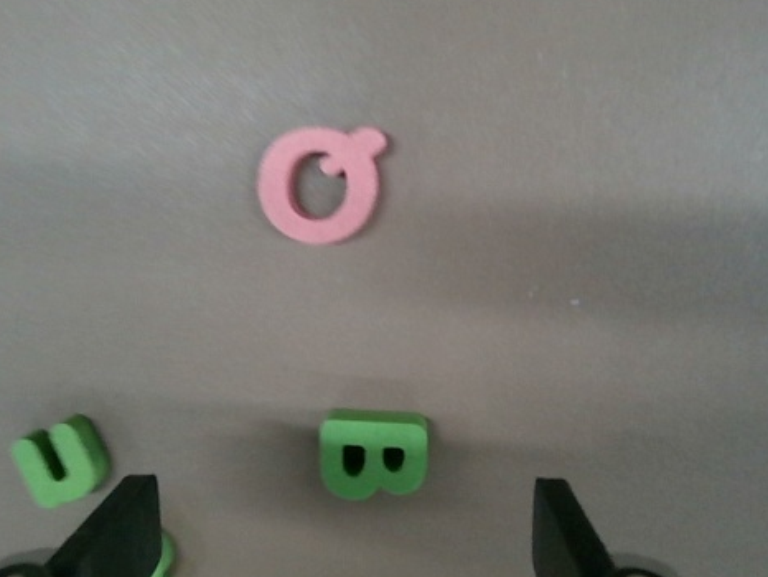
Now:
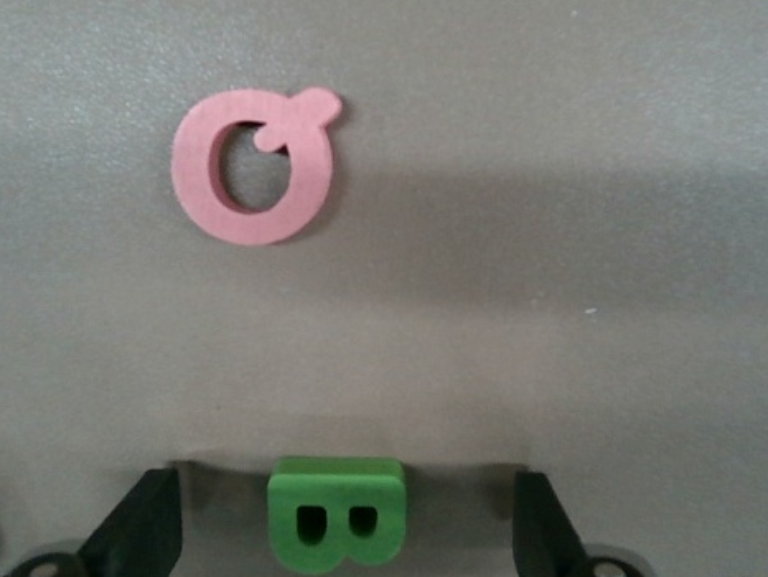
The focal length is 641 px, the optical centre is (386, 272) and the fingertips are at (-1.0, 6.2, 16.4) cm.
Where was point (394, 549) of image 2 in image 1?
[417, 483]
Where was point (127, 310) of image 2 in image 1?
[219, 291]
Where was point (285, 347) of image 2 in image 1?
[339, 323]
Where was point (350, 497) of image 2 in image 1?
[383, 440]
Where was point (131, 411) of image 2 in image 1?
[217, 369]
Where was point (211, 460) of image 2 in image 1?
[278, 408]
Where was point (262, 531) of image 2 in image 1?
[316, 463]
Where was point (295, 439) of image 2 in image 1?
[343, 394]
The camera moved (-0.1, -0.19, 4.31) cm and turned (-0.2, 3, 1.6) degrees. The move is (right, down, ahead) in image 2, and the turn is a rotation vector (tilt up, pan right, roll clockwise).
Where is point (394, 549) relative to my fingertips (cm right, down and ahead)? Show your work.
Same point in image 1: (417, 483)
Lens distortion: small
With the camera's turn undone = (417, 483) rotated by (0.2, -3, -1.6) degrees = (389, 480)
Parallax in y = 480 - 549 = -69 px
Pixels from centre = 480 - 272 = 208 px
Depth = (focal length * move down - pixels from centre * move ahead) / parallax = (641 * (-0.19) - 208 * 4.31) / (-69) = (-121.79 - 896.48) / (-69) = -1018.27 / (-69) = 14.8 cm
Right of the camera = (x - centre x) * depth / focal length = (394 - 386) * 14.8 / 641 = 0.2 cm
Down from the camera = (y - centre y) * depth / focal length = (549 - 272) * 14.8 / 641 = 6.4 cm
Offset = (right, down, depth) - fingertips = (0.2, 6.4, 14.8) - (-1.0, 6.2, 16.4) = (1.2, 0.2, -1.6) cm
Between the fingers? yes
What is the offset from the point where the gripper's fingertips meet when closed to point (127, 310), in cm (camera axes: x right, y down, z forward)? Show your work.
Same point in image 1: (219, 291)
Lens distortion: small
With the camera's turn undone = (219, 291) rotated by (0.2, -3, -1.6) degrees = (183, 294)
Parallax in x = 183 - 127 = 56 px
Pixels from centre = 183 - 386 = -203 px
Depth = (focal length * move right - pixels from centre * move ahead) / parallax = (641 * (-0.1) - (-203) * 4.31) / 56 = (-64.1 - (-874.93)) / 56 = 810.83 / 56 = 14.5 cm
Right of the camera = (x - centre x) * depth / focal length = (127 - 386) * 14.5 / 641 = -5.9 cm
Down from the camera = (y - centre y) * depth / focal length = (310 - 272) * 14.5 / 641 = 0.9 cm
Offset = (right, down, depth) - fingertips = (-5.9, 0.9, 14.5) - (-1.0, 6.2, 16.4) = (-4.9, -5.3, -1.9) cm
Between the fingers? no
